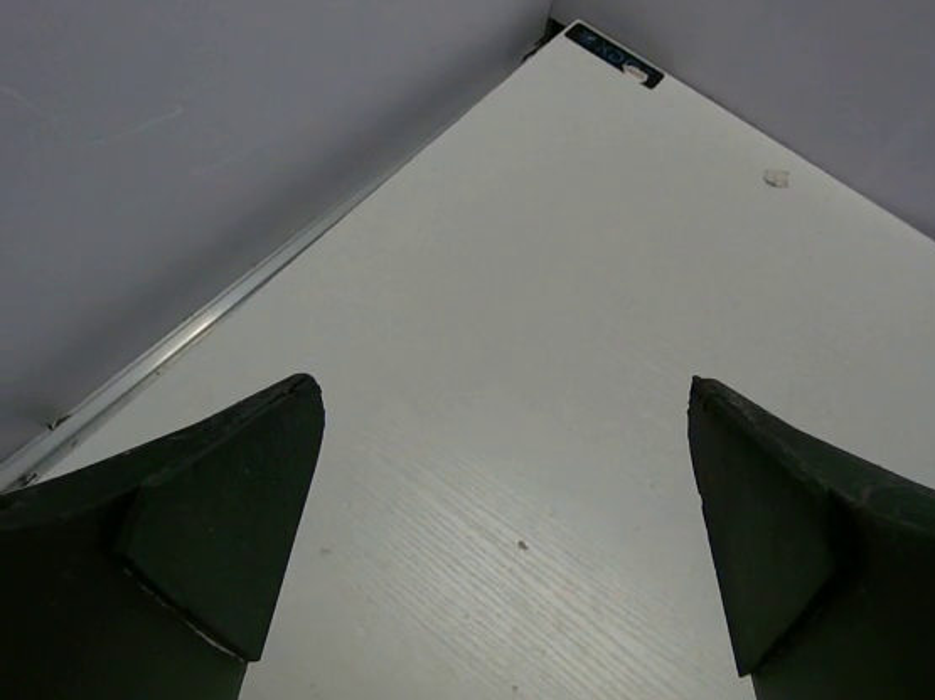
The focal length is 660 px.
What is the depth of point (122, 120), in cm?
35.3
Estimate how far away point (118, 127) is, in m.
0.355
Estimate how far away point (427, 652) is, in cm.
37.6
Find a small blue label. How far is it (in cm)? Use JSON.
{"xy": [610, 54], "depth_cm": 69.2}
